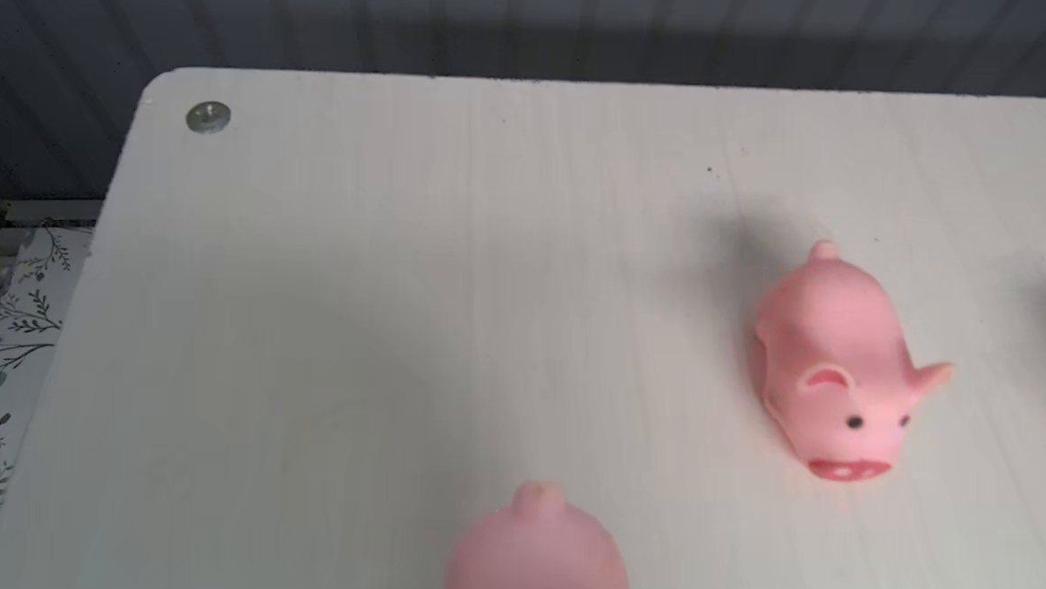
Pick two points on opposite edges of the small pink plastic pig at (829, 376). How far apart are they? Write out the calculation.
True size: about 3.5 cm
Edge pixels: (778, 423), (897, 317)
Size in pixels = sqrt((897 - 778)^2 + (423 - 317)^2) = 159 px
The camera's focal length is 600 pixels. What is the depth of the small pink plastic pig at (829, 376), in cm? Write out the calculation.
Depth = focal length * true size / size in pixels = 600 * 3.5 / 159 = 13.2 cm
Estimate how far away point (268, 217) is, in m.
0.162
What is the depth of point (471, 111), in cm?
18.7
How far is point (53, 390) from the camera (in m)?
0.135
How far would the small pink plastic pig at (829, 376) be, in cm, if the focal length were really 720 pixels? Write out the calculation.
Depth = focal length * true size / size in pixels = 720 * 3.5 / 159 = 15.8 cm
